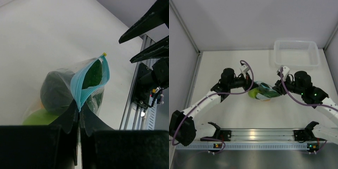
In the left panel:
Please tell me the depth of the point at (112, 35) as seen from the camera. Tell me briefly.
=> The range from the camera to the point at (112, 35) is 57.4 cm.
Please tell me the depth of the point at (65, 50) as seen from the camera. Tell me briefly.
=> The range from the camera to the point at (65, 50) is 42.8 cm.
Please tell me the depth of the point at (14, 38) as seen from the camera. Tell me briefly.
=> The range from the camera to the point at (14, 38) is 36.2 cm.
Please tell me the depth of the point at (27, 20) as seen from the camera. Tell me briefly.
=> The range from the camera to the point at (27, 20) is 40.3 cm.
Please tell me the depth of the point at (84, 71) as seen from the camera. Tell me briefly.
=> The range from the camera to the point at (84, 71) is 14.0 cm.
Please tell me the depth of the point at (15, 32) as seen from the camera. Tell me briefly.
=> The range from the camera to the point at (15, 32) is 37.0 cm.
